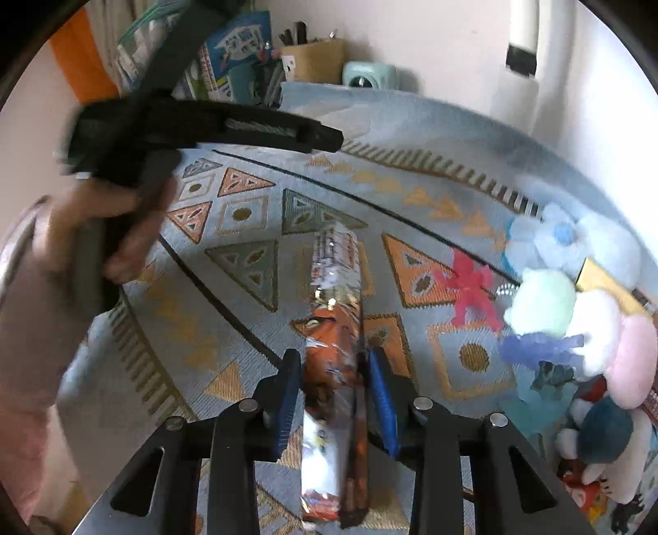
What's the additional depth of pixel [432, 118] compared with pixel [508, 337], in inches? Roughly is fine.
4 inches
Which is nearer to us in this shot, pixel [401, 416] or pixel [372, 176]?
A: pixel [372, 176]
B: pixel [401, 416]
B
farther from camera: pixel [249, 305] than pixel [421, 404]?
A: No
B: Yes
B
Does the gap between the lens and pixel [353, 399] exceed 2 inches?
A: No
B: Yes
B
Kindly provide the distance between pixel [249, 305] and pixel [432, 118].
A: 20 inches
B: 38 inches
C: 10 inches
C
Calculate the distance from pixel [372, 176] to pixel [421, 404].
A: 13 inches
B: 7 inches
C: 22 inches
B
